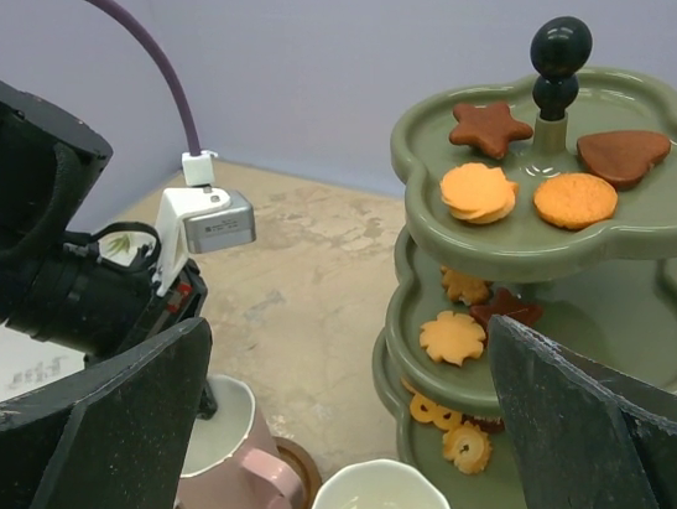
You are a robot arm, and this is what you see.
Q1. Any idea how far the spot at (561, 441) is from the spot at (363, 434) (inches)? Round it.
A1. 14 in

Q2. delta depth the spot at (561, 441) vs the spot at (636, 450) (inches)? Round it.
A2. 1 in

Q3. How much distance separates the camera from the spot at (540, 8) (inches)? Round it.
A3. 20 in

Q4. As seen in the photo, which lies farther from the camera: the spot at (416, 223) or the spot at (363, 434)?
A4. the spot at (363, 434)

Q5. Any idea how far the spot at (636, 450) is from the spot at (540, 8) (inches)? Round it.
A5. 22 in

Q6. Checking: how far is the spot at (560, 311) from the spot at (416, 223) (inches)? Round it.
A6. 6 in

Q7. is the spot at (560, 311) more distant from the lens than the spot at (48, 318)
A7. yes

